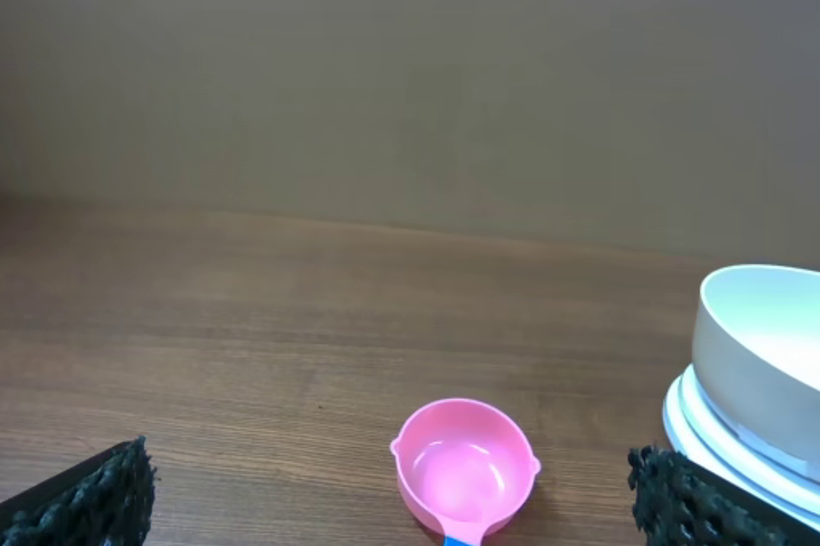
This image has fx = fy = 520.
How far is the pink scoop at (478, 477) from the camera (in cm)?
28.1
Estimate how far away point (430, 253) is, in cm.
56.8
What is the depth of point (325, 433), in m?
0.330
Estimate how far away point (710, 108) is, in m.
0.543
